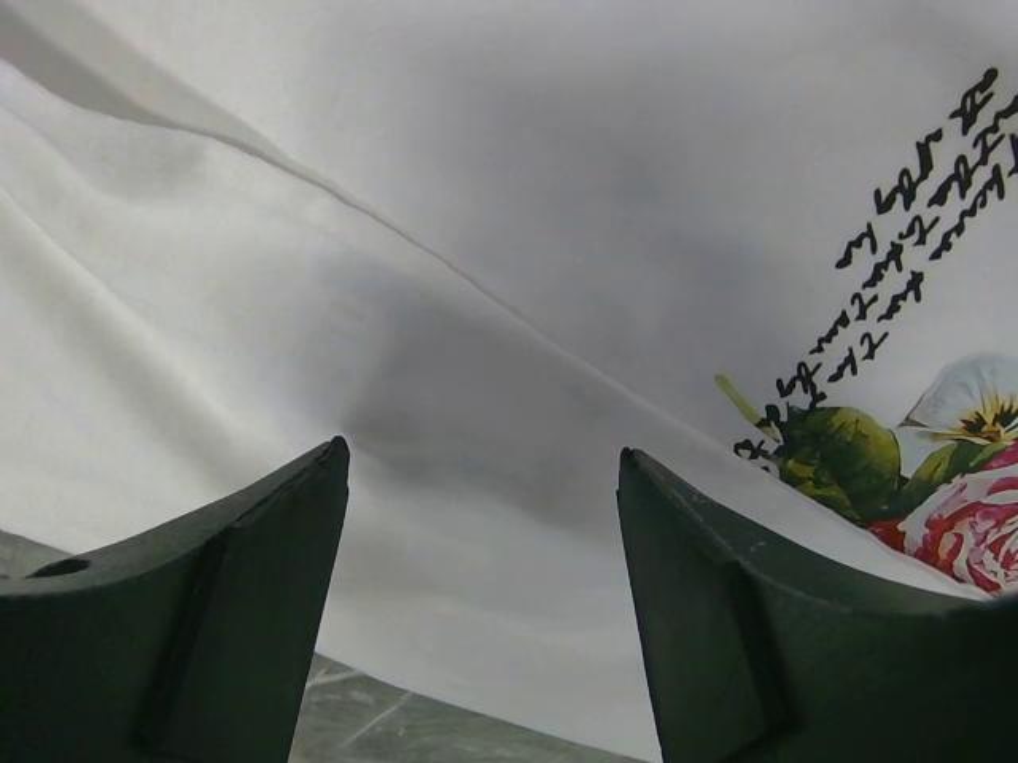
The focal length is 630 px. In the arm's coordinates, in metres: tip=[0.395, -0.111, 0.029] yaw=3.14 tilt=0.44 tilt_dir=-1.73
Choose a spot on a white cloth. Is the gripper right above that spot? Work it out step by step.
White cloth: pixel (497, 231)
Where the gripper would land: (480, 424)
Gap right in the picture ~ 0.004 m
Gap up in the picture ~ 0.051 m
Picture right, in the arm's axes = (cos(yaw), sin(yaw)) = (cos(3.14), sin(3.14)) = (-1.000, 0.002)
Picture up, in the arm's axes = (-sin(yaw), cos(yaw)) = (-0.002, -1.000)
Move = gap right * picture right + gap up * picture up = 0.004 * (-1.000, 0.002) + 0.051 * (-0.002, -1.000) = (-0.004, -0.051) m
New position = tip + move = (0.395, -0.111) + (-0.004, -0.051) = (0.391, -0.162) m
Length of the move = sqrt((-0.004)**2 + (-0.051)**2) = 0.051 m
Lined up (within 0.02 m)? 0.051 >= 0.02, so no
